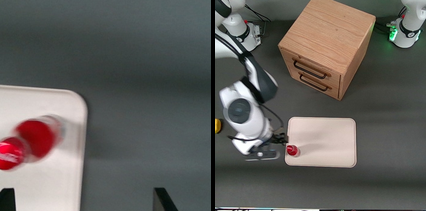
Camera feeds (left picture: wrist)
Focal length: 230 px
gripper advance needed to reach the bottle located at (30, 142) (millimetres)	100
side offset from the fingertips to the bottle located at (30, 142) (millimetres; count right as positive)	-62
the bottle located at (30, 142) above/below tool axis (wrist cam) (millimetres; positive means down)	-8
